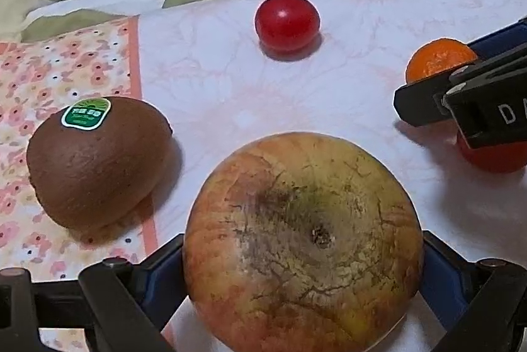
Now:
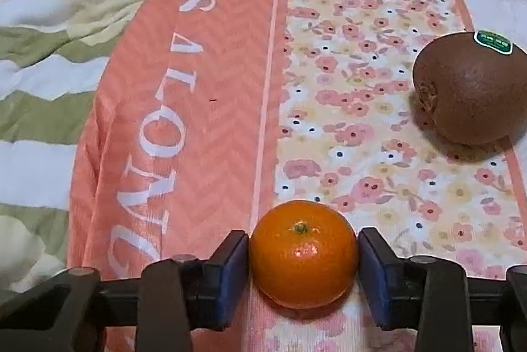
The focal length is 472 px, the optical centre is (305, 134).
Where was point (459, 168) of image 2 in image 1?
[91, 253]
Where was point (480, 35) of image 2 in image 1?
[71, 111]
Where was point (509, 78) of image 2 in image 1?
[97, 156]
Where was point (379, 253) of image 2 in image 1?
out of view
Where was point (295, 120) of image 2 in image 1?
out of view
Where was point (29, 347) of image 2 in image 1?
on the gripper
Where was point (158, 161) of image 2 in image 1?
out of view
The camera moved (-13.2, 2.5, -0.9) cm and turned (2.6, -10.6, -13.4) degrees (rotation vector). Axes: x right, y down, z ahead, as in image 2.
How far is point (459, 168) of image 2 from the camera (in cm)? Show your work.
Same point in image 1: (91, 253)
Lens distortion: too large to triangulate
Estimated depth ≈ 19.6 cm
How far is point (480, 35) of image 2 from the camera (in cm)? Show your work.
Same point in image 1: (71, 111)
Lens distortion: too large to triangulate
Estimated depth ≈ 19.2 cm
